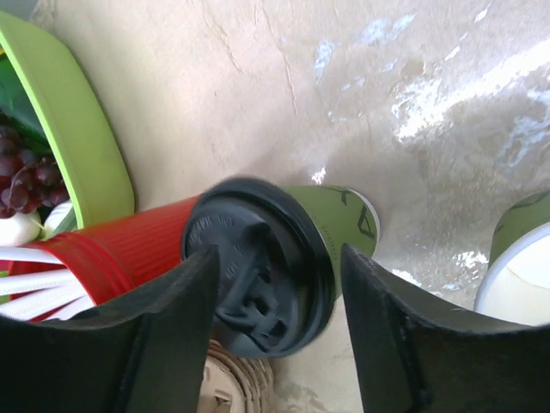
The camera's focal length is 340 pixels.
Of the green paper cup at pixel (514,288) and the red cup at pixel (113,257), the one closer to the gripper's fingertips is the red cup.
